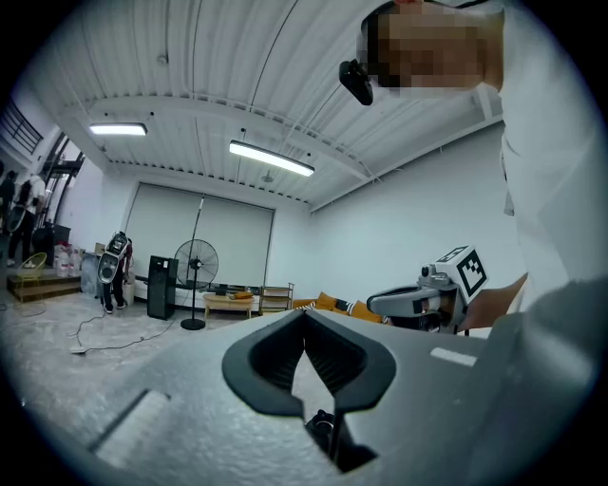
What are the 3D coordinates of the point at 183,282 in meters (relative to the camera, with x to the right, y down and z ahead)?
(-2.023, 0.736, 1.966)

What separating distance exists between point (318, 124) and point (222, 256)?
3161 mm

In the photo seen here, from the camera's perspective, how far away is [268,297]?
10.062 ft

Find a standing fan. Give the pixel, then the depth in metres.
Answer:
(194, 266), 1.980 metres

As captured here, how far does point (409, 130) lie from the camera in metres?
1.289

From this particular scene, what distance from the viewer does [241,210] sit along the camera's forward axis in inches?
131.73

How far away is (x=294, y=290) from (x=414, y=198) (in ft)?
10.282

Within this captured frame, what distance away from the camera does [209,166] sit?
8.044 feet

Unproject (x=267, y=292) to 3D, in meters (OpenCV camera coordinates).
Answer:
(-0.823, 1.248, 3.154)

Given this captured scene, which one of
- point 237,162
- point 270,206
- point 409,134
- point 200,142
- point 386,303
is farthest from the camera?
point 270,206

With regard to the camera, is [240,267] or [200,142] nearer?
[200,142]

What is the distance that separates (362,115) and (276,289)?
3.529 m

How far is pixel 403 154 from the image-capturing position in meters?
1.579

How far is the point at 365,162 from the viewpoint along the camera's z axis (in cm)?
210.0

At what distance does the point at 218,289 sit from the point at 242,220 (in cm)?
169.8

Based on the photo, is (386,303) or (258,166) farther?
(258,166)

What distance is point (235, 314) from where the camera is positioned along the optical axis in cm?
276.3

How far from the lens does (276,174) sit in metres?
2.708
